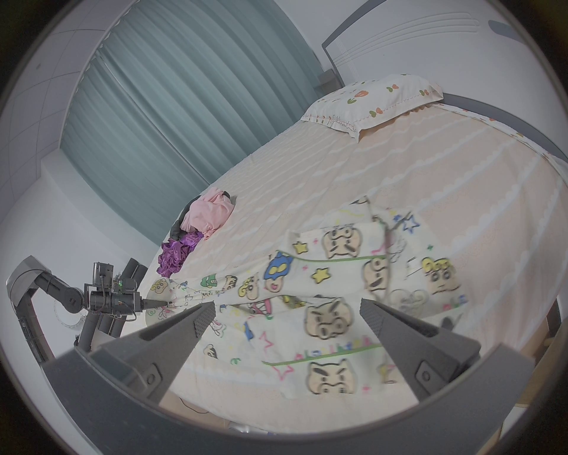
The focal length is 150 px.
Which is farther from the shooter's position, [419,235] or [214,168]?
[214,168]

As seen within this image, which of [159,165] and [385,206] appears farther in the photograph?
[159,165]

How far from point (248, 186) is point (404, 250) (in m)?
0.592

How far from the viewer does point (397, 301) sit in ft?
0.427

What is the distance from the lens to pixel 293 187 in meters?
0.401

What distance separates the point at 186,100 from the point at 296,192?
5.279 feet

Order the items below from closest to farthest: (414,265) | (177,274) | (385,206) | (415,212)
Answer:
(414,265) < (415,212) < (385,206) < (177,274)

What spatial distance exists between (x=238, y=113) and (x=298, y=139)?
0.959 meters

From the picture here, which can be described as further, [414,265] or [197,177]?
[197,177]

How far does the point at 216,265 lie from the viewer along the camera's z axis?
375mm

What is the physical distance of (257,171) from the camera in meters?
0.715

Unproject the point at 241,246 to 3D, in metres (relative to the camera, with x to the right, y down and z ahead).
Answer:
(-0.104, 0.046, 0.364)

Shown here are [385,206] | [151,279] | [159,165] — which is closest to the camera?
[385,206]

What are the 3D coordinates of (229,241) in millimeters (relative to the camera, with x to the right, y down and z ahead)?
(-154, 37, 415)

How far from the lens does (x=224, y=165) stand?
1515 millimetres

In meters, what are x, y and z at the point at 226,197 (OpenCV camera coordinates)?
(-0.235, -0.126, 0.600)

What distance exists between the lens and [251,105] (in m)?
1.164

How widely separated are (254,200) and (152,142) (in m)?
1.726

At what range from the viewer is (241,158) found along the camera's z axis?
58.66 inches

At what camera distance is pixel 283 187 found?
0.435m

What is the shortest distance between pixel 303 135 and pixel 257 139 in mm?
902

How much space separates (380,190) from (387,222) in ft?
0.234

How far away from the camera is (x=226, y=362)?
171mm
